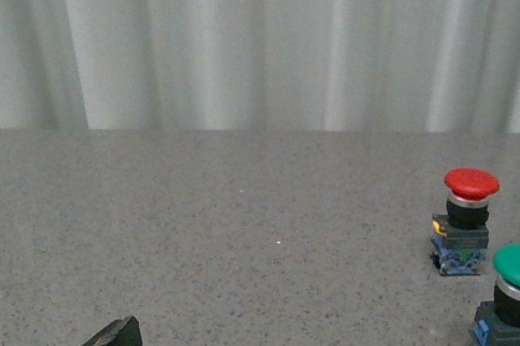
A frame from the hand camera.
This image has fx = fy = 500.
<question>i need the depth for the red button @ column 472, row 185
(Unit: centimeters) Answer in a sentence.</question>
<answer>The camera sees the red button @ column 472, row 185 at a depth of 34.5 centimeters.</answer>
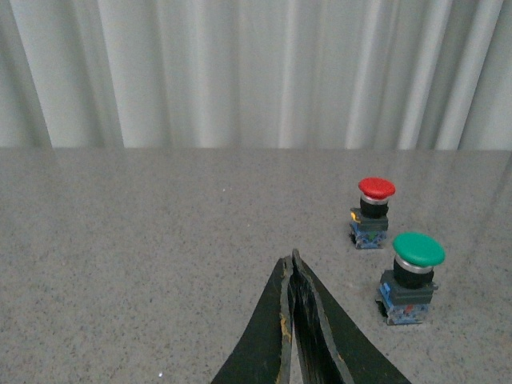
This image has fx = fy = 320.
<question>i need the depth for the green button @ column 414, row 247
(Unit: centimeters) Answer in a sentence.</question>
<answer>The camera sees the green button @ column 414, row 247 at a depth of 24.9 centimeters.</answer>
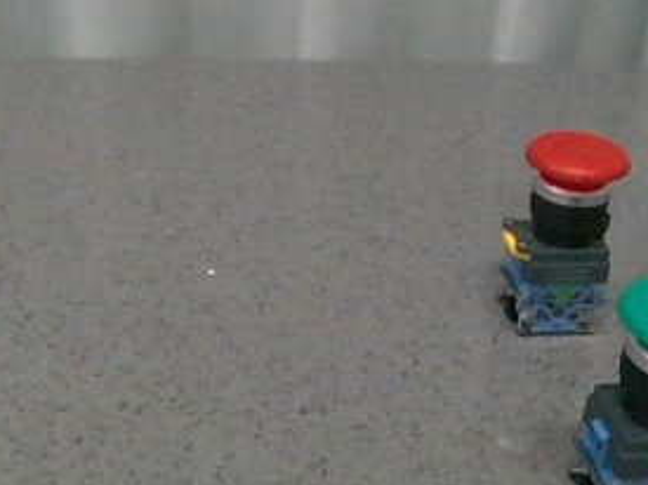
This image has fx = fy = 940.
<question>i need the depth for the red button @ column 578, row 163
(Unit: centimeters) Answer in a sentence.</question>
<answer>The camera sees the red button @ column 578, row 163 at a depth of 34.6 centimeters.</answer>
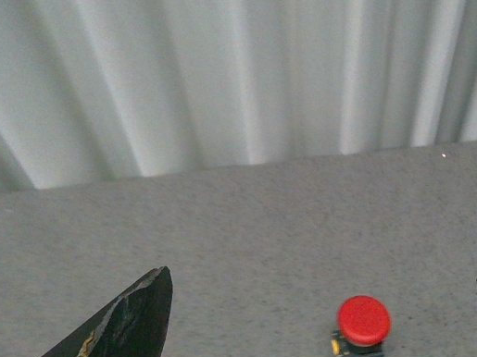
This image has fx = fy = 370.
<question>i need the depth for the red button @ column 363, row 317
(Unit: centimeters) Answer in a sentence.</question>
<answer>The camera sees the red button @ column 363, row 317 at a depth of 26.3 centimeters.</answer>
